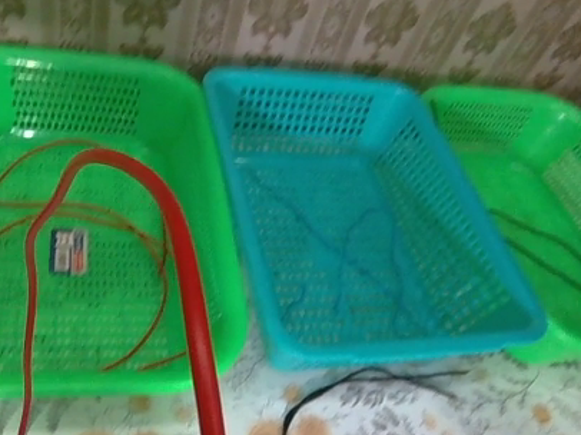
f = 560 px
Prompt: which is longer irl, the blue basket seen at column 378, row 258 or the small label
Response: the blue basket

Prompt: So in this shot, is the green basket seen at column 544, row 168 right or left of the blue basket seen at column 378, row 258?
Response: right

Prompt: The small label is where the blue basket seen at column 378, row 258 has to end up. Which way does it move, left or right?
Response: left

